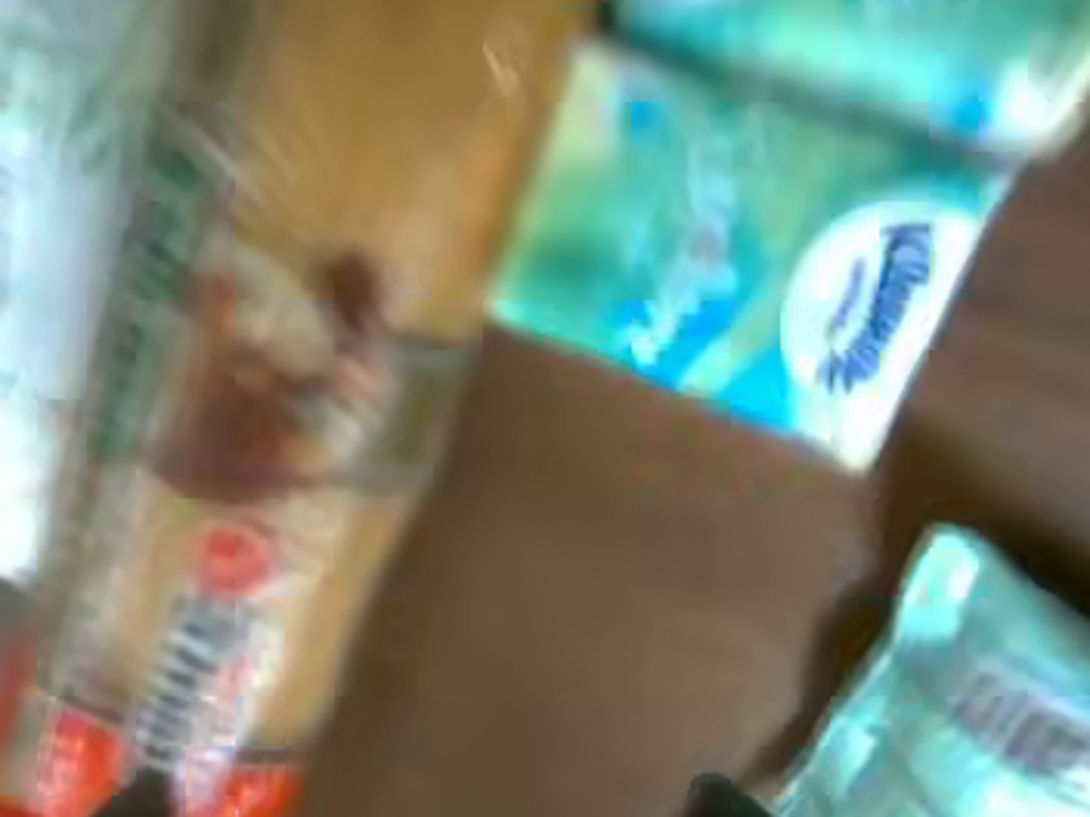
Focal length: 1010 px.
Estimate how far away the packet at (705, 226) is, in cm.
17.0
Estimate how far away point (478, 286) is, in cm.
18.9
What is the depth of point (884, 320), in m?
0.165
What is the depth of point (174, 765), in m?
0.244
